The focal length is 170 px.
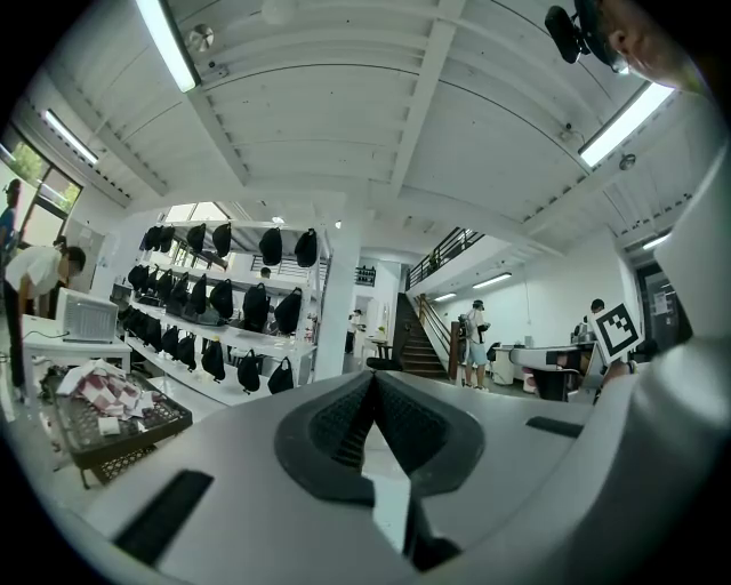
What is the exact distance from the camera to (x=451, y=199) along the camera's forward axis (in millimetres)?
1876

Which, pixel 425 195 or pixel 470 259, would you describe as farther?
pixel 470 259

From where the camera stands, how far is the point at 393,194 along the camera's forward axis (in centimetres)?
179.8

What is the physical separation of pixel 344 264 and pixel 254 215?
6.020m

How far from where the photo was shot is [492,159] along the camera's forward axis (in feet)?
3.936

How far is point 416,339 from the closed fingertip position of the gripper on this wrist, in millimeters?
4503

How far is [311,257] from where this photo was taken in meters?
1.032

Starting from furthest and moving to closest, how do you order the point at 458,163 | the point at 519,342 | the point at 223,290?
the point at 519,342, the point at 458,163, the point at 223,290

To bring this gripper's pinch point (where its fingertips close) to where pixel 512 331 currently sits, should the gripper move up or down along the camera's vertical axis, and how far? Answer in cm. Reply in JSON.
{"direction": "down", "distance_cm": 90.0}

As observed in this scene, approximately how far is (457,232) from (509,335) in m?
2.901

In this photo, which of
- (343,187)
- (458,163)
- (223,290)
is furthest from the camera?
(343,187)

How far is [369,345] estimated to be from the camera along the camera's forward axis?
10.212ft

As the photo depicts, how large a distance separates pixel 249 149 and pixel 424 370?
462.3 centimetres

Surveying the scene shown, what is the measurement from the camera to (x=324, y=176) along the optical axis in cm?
175.6

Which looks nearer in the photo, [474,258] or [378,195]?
[378,195]

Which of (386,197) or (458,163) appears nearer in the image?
(458,163)

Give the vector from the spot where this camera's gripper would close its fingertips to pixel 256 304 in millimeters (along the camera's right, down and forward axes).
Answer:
(-660, 33, 796)

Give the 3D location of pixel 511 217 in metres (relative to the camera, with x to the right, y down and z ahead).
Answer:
(1.995, -1.008, 1.895)

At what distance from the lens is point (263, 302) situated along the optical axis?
0.941m

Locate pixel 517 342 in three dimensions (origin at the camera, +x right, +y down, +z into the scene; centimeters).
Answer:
(326.9, 114.5, 297.8)

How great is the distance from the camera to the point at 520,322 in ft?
9.825

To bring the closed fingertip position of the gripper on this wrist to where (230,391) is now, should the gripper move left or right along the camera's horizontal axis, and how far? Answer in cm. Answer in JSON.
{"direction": "left", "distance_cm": 96.2}

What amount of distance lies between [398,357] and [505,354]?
2365 millimetres

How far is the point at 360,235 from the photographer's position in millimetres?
1666

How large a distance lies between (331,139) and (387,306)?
3.083 meters

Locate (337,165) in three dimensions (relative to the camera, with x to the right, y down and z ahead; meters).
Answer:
(-0.330, -1.357, 1.622)

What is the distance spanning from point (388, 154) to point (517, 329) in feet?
13.496
